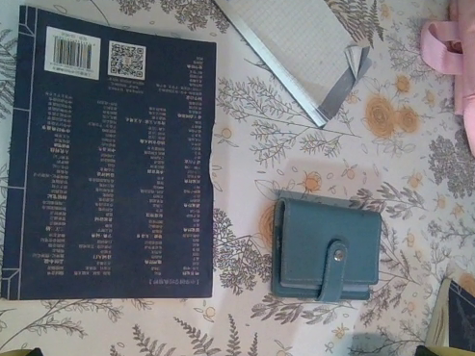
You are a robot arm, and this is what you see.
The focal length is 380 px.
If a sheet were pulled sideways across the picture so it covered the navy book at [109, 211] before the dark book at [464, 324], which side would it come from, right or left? left
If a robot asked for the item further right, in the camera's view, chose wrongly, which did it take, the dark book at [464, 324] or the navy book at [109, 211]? the navy book
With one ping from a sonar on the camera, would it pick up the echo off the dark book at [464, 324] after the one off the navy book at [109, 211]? yes
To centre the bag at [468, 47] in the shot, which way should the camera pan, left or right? right
